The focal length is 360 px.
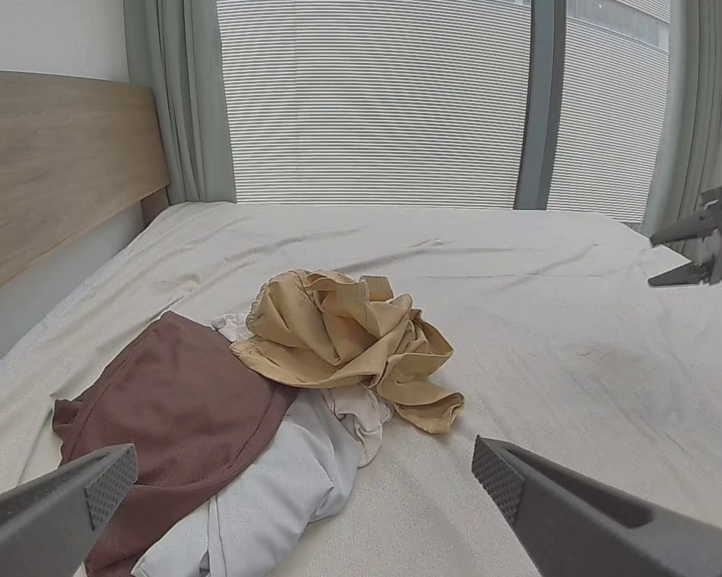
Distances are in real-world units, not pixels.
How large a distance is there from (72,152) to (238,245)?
488 millimetres

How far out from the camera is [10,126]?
0.437 metres

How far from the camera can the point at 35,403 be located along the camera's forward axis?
0.350 metres

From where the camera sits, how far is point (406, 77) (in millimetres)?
1351

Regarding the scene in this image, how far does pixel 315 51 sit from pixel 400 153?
1.766 ft

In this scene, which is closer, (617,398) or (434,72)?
(617,398)

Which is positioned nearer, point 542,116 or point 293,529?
point 293,529

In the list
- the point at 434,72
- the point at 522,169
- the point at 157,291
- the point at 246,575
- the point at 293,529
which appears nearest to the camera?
the point at 246,575

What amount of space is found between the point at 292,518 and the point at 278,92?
142.2cm

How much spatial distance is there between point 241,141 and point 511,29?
4.177 feet

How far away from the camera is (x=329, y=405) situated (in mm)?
430

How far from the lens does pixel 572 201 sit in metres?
1.621

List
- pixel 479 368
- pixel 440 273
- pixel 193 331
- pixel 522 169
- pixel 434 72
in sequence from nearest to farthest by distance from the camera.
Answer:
1. pixel 193 331
2. pixel 479 368
3. pixel 440 273
4. pixel 434 72
5. pixel 522 169

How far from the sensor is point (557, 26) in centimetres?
123.2

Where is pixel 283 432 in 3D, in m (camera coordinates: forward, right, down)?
(0.373, -0.081, 0.158)

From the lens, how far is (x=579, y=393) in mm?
513

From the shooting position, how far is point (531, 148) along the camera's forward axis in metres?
1.537

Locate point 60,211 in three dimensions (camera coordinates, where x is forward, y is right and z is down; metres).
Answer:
(0.612, -0.653, -0.166)

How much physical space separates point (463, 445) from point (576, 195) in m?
1.616

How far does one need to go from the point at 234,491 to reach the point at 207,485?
2.5 centimetres

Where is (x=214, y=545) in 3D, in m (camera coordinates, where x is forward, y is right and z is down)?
(0.238, -0.108, 0.209)

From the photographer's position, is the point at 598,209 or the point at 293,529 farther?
the point at 598,209

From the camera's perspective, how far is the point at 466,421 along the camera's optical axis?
1.519ft
